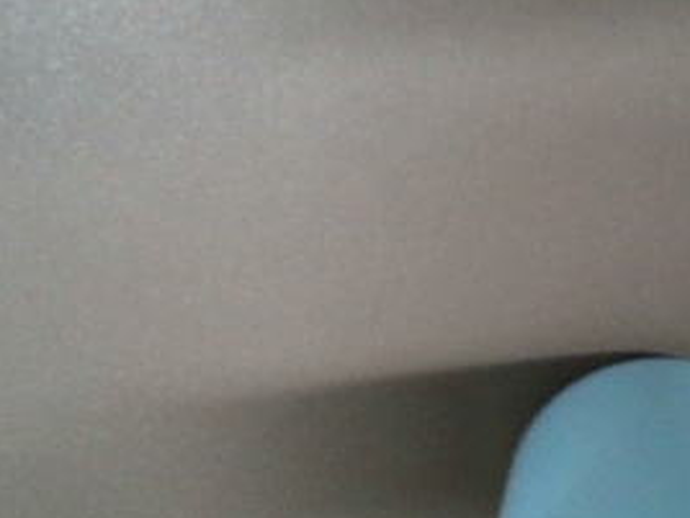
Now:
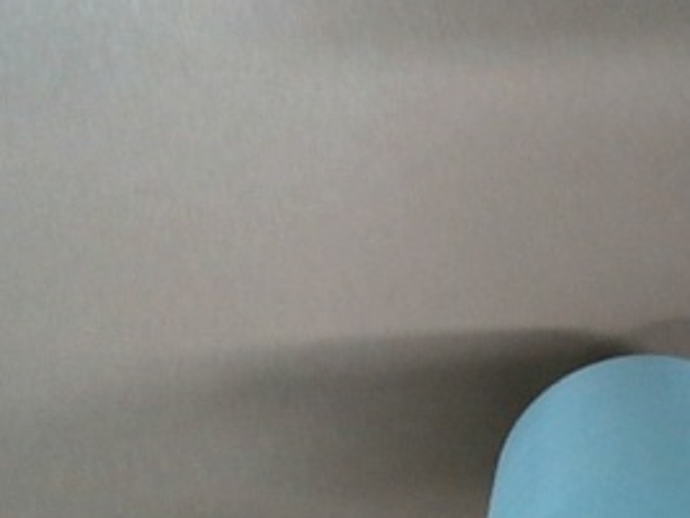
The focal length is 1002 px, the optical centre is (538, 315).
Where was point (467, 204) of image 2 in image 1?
[450, 212]
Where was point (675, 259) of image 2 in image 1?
[681, 259]
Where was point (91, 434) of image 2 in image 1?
[59, 481]
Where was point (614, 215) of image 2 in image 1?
[611, 215]
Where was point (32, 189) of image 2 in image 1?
out of view
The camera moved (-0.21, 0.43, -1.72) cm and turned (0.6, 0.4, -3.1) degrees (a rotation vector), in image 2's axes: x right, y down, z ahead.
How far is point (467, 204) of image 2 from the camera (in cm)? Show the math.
Match in image 1: (450, 212)
Lens distortion: small
Corrected for the turn = (450, 212) rotated by (-0.6, -0.4, 3.1) degrees = (448, 218)
Disparity in x = 448 - 467 = -19 px
Pixels from centre = 448 - 538 = -90 px
Depth = (focal length * move right - pixels from centre * move ahead) / disparity = (1002 * (-0.21) - (-90) * (-1.72)) / (-19) = (-210.42 - 154.8) / (-19) = -365.22 / (-19) = 19.2 cm
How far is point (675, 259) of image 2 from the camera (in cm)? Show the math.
Match in image 1: (681, 259)
Lens distortion: small
Corrected for the turn = (681, 259) rotated by (-0.6, -0.4, 3.1) degrees = (676, 277)
Disparity in y = 277 - 259 = 18 px
Pixels from centre = 277 - 315 = -38 px
Depth = (focal length * move down - pixels from centre * move ahead) / disparity = (1002 * 0.43 - (-38) * (-1.72)) / 18 = (430.86 - 65.36) / 18 = 365.5 / 18 = 20.3 cm
